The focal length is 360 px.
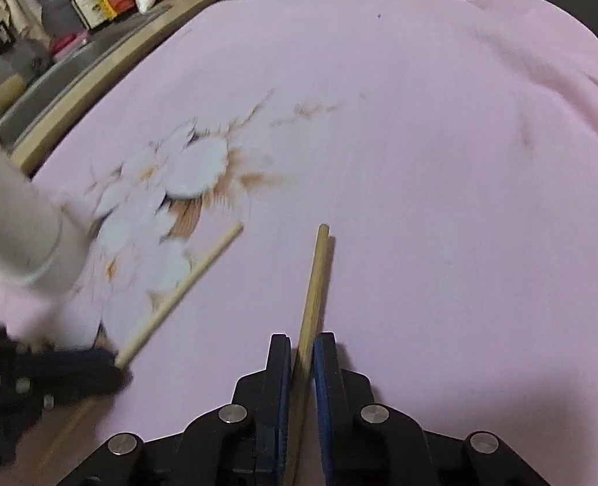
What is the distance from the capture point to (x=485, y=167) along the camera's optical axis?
6.04 inches

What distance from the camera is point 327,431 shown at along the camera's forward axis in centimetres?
7.7

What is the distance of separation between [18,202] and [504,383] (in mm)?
247

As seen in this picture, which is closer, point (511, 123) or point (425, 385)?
point (425, 385)

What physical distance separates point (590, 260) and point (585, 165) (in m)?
0.06

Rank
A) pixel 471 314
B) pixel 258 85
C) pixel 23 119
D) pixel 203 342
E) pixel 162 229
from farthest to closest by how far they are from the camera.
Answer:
pixel 23 119
pixel 258 85
pixel 162 229
pixel 203 342
pixel 471 314

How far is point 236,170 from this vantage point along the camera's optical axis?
0.20 metres

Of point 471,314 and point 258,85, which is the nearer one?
point 471,314

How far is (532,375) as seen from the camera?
0.319ft

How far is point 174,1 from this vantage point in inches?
22.80

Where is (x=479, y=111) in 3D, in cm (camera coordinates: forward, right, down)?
(17.4, 10.2, -7.5)

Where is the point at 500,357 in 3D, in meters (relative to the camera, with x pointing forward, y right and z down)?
(0.106, 0.071, 0.040)

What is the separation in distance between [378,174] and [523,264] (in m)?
0.08

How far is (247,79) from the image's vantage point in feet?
0.84

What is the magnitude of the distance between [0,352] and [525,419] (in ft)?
0.73

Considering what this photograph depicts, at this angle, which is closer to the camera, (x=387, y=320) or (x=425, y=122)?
(x=387, y=320)

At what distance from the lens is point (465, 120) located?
0.17m

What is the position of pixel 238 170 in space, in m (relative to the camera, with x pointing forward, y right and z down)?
(0.202, -0.035, -0.042)

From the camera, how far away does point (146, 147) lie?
24.8 cm

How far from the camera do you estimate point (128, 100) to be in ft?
1.03

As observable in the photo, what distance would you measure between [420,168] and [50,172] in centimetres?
33.9

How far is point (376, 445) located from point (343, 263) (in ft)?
0.28

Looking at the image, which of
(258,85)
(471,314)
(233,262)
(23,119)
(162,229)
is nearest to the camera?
(471,314)
